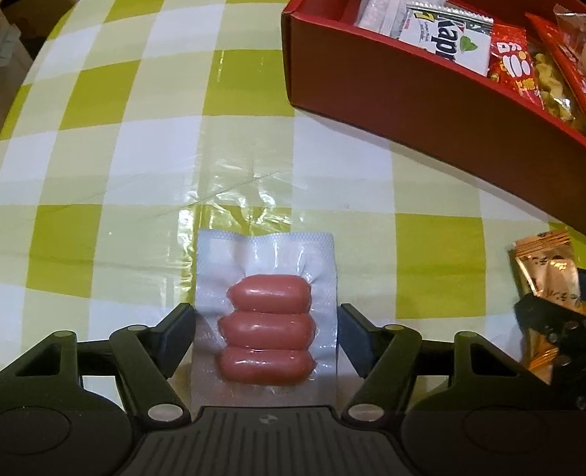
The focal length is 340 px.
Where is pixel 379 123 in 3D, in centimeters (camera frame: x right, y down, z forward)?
(4.8, -6.2, 17.4)

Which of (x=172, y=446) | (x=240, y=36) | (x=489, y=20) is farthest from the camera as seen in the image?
(x=240, y=36)

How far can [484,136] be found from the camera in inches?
5.71

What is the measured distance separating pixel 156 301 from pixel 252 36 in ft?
0.59

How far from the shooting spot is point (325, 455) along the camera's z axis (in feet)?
0.16

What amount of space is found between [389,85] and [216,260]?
11.5cm

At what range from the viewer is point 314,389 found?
0.15 meters

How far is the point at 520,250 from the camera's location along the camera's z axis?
162 mm

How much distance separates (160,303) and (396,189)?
0.14m

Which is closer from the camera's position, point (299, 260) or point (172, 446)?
point (172, 446)

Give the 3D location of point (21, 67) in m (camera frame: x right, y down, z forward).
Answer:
(-0.339, -0.218, 0.288)

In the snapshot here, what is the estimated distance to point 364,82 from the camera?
0.485 feet

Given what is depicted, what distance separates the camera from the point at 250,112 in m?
0.19

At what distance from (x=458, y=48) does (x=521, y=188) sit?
8.8 cm

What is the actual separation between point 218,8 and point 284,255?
7.72 inches

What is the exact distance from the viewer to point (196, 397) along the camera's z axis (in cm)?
14.6

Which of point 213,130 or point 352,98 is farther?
point 213,130

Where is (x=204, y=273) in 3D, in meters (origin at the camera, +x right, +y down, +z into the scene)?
(-0.041, 0.017, 0.153)

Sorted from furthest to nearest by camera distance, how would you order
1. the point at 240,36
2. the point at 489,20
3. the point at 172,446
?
the point at 240,36 > the point at 489,20 > the point at 172,446

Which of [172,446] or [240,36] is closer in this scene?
[172,446]

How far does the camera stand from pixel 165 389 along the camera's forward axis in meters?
0.07

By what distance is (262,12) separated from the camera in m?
0.21

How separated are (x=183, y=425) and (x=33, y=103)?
272 millimetres
